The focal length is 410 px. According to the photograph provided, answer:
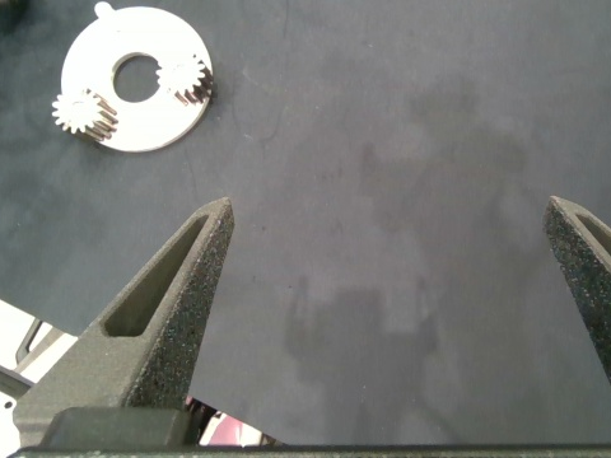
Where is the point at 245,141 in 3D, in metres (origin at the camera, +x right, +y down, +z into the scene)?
(-0.054, -0.080, 0.387)

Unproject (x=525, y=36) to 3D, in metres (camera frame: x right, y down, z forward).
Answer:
(0.207, -0.182, 0.368)

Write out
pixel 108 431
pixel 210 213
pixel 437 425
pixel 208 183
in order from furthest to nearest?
pixel 208 183 > pixel 437 425 > pixel 210 213 > pixel 108 431

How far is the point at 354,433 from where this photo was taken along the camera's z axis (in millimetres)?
347

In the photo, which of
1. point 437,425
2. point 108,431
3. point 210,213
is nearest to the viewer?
point 108,431

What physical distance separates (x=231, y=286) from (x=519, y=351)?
259mm

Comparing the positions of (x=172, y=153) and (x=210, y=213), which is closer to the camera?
(x=210, y=213)

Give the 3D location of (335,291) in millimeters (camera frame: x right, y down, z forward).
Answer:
(27, 55, 363)

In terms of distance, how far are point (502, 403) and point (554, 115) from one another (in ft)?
0.864

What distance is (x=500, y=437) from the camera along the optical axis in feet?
1.091

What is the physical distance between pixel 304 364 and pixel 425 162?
0.209 meters

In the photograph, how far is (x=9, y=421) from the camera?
16.45 inches

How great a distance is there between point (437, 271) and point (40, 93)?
1.326ft

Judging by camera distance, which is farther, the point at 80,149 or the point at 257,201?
the point at 80,149

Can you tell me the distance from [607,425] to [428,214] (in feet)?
0.775

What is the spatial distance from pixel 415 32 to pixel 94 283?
1.223 feet

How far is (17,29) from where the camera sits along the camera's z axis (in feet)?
1.396

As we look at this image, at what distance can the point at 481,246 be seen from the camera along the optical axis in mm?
352

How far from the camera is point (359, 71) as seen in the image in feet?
1.253

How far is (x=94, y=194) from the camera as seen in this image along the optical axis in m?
0.398

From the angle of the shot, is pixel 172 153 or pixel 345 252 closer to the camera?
pixel 345 252

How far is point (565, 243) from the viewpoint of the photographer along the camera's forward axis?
0.348 ft

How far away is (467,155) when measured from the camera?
0.362m
